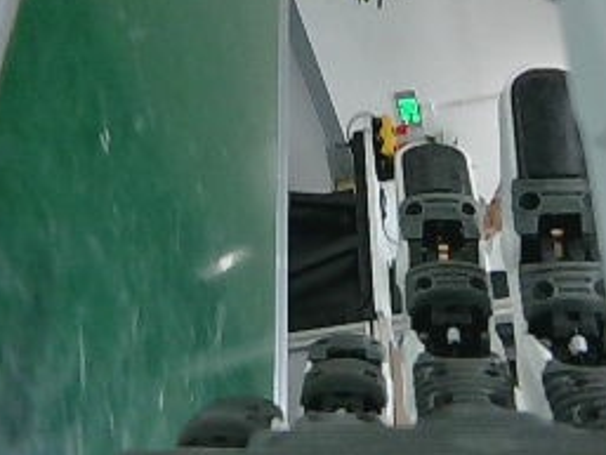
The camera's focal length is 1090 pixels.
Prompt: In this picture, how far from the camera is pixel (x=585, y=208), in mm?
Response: That's 220 mm.

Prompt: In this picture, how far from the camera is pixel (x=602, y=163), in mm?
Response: That's 98 mm.

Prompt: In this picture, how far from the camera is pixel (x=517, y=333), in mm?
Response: That's 220 mm.

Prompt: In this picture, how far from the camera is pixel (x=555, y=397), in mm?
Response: That's 202 mm.

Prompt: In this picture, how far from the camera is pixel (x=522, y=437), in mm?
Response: That's 112 mm.

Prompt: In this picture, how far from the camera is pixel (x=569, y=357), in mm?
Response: That's 212 mm.

